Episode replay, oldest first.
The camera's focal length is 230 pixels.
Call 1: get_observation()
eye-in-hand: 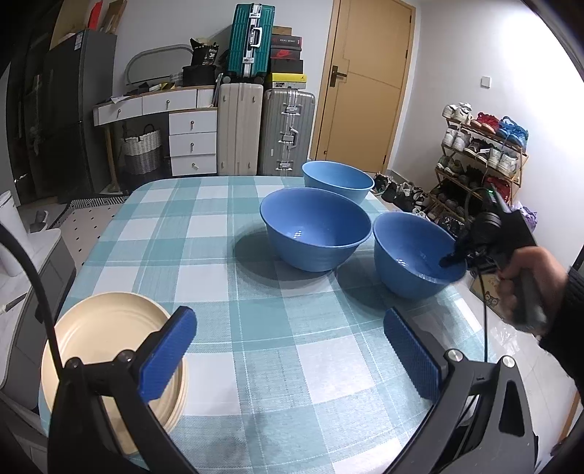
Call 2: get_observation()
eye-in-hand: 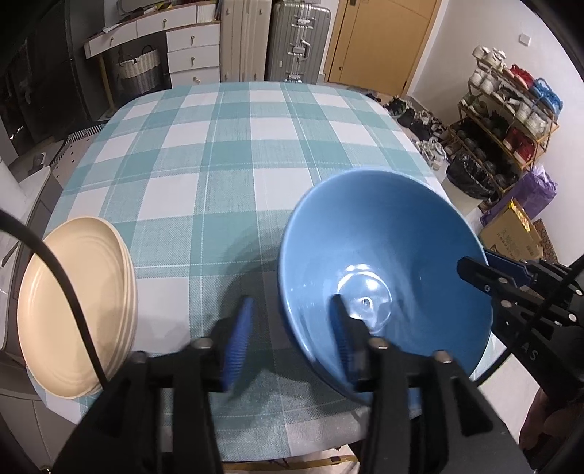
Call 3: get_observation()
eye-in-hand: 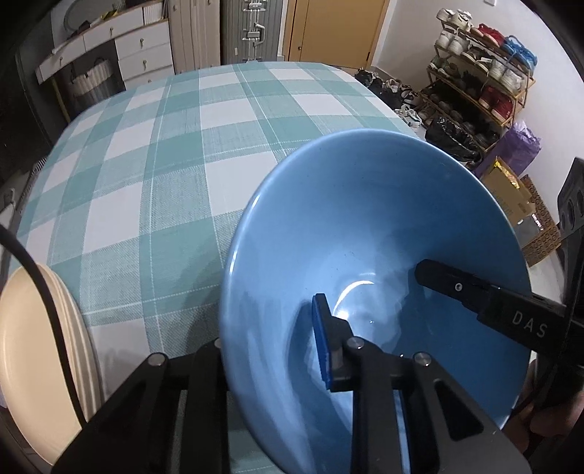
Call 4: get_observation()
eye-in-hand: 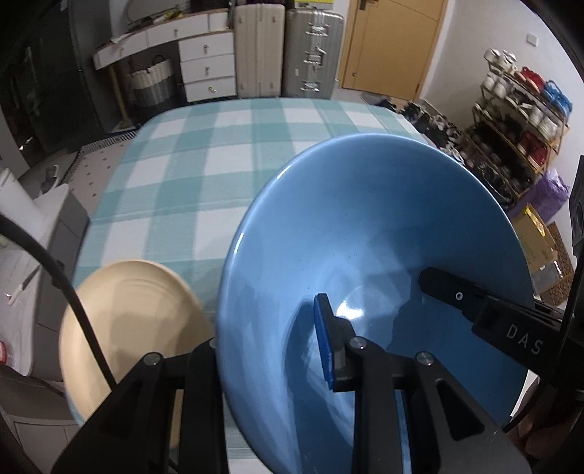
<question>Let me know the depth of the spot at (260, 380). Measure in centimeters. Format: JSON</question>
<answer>{"result_cm": 7.1}</answer>
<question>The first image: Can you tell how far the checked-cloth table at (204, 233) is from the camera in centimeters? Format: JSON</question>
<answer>{"result_cm": 39.6}</answer>
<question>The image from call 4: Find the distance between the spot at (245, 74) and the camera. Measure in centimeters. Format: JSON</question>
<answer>{"result_cm": 111.8}</answer>
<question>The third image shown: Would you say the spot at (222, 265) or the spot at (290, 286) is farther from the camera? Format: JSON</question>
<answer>{"result": "spot at (222, 265)"}</answer>
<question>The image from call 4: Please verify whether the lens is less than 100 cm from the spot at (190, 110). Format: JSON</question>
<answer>{"result": true}</answer>
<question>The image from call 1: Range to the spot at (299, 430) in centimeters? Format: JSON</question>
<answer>{"result_cm": 16.5}</answer>
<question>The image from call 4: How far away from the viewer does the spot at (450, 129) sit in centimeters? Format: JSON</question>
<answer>{"result_cm": 129.8}</answer>
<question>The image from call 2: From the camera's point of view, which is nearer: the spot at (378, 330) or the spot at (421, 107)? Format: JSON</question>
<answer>{"result": "spot at (378, 330)"}</answer>
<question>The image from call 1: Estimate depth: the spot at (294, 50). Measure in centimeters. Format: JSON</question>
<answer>{"result_cm": 120.5}</answer>
